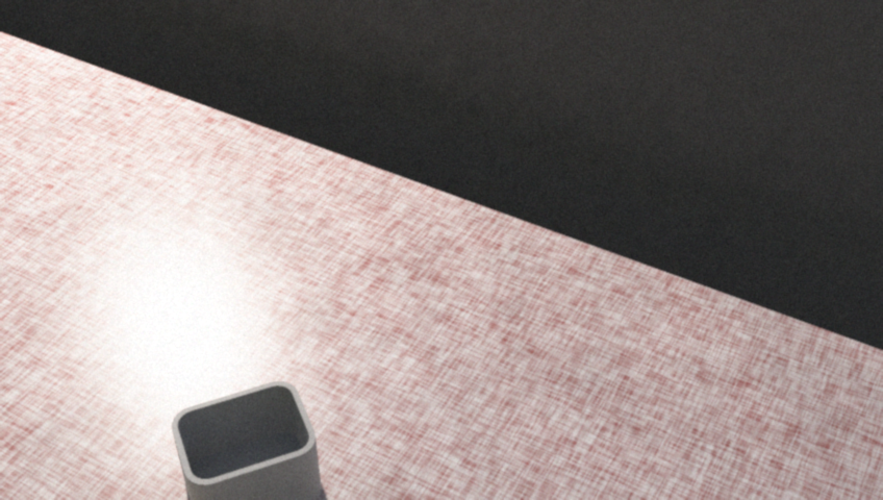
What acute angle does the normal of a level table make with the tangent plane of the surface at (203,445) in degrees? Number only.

0

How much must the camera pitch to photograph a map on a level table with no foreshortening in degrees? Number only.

47

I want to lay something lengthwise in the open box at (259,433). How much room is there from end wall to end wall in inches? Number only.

3.1

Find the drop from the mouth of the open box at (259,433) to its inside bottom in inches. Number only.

2.0

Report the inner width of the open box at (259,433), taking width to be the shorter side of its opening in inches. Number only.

2.4

